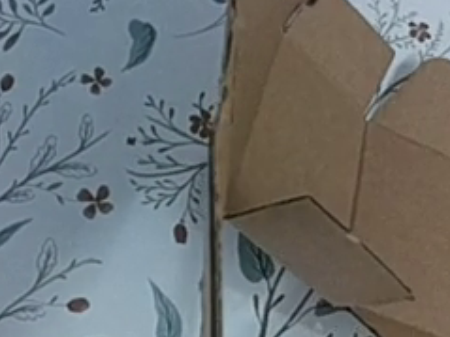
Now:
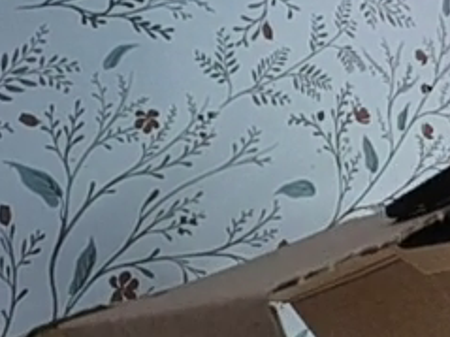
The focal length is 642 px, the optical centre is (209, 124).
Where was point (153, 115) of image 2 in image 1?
[424, 27]
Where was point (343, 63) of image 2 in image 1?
out of view
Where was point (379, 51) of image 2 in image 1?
out of view
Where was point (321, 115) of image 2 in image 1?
out of view
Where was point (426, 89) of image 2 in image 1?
out of view
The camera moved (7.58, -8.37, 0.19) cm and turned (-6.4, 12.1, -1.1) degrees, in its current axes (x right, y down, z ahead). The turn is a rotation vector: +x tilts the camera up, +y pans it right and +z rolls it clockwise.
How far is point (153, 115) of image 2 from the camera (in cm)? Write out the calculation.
Same point in image 1: (424, 27)
Lens distortion: too large to triangulate
Depth ≈ 33.9 cm
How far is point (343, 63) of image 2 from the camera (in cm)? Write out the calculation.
Same point in image 1: out of view, so can't triangulate
Depth ≈ 40.6 cm
